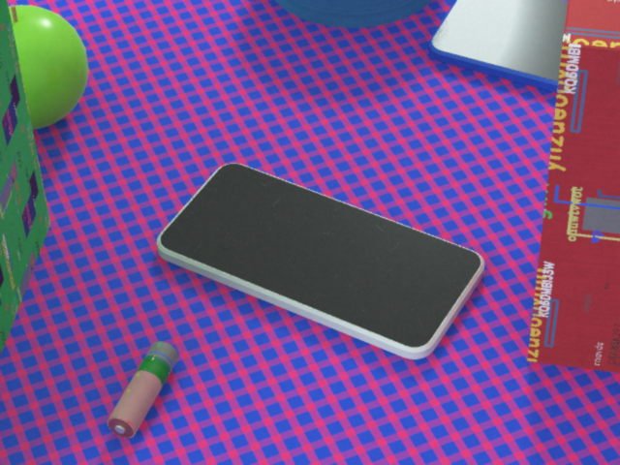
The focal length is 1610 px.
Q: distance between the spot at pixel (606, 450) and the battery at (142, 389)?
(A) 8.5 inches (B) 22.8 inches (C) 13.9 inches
(A)
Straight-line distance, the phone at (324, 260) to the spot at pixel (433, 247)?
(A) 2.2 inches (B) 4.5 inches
(A)
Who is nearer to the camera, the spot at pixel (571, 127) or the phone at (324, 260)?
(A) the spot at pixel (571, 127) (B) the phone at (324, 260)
(A)
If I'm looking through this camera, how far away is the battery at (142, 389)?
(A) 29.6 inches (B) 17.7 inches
(A)
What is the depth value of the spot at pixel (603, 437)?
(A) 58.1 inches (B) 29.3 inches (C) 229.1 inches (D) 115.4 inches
(B)
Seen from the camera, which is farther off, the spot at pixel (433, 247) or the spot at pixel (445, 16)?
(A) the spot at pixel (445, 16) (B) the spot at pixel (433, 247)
(A)
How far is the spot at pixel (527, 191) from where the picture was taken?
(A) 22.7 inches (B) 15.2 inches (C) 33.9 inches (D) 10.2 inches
(C)
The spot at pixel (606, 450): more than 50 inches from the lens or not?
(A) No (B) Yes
(A)
